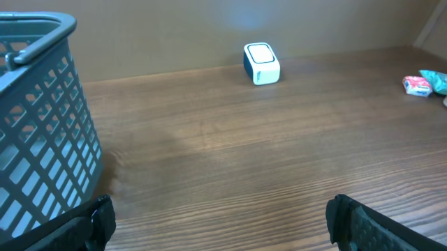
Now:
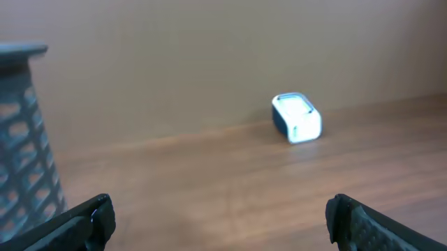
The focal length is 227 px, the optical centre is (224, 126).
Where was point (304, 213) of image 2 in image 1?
[252, 134]
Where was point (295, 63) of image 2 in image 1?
[267, 13]
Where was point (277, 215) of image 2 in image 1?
[233, 135]
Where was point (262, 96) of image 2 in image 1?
[236, 43]
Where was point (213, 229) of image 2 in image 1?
[189, 142]
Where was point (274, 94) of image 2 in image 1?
[246, 42]
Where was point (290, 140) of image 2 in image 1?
[254, 82]
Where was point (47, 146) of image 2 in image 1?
[80, 84]
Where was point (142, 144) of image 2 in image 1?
[132, 79]
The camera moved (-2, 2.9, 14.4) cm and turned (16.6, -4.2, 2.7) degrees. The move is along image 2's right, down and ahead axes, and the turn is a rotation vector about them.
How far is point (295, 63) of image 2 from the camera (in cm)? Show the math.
In image 1: (267, 13)
Lens distortion: small
Without the rotation = (267, 13) rotated by (-16.6, 4.2, -2.7) degrees = (276, 83)
Parallax in y = 83 - 63 = 20 px
Pixels from centre = 83 - 126 = -43 px
Depth = (focal length · move down - pixels from centre · move ahead) / parallax = (227 · 2.9 - (-43) · 14.4) / 20 = (658.3 - (-619.2)) / 20 = 1277.5 / 20 = 63.9 cm
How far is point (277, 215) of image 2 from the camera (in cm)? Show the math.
In image 1: (233, 135)
Lens distortion: small
Without the rotation = (233, 135) rotated by (-16.6, 4.2, -2.7) degrees = (253, 203)
Parallax in x = 253 - 277 = -24 px
Pixels from centre = 253 - 224 = 29 px
Depth = (focal length · move right - pixels from centre · move ahead) / parallax = (227 · (-2) - 29 · 14.4) / (-24) = (-454 - 417.6) / (-24) = -871.6 / (-24) = 36.3 cm
